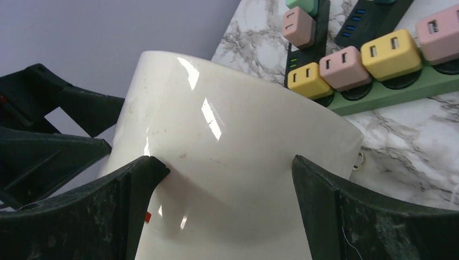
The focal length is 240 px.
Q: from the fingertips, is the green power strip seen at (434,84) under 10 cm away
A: no
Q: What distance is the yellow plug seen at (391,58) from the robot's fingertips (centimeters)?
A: 18.8 cm
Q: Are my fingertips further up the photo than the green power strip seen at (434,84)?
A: no
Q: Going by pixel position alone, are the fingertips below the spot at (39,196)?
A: no
